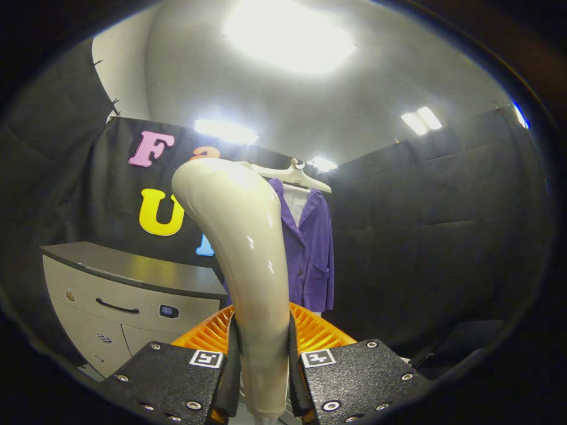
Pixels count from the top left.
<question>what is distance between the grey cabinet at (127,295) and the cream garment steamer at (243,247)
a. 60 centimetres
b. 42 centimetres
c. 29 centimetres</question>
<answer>b</answer>
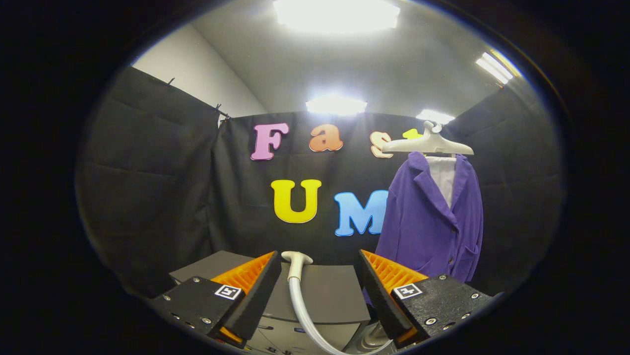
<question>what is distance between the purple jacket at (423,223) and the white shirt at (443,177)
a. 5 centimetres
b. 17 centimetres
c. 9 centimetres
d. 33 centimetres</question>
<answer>b</answer>
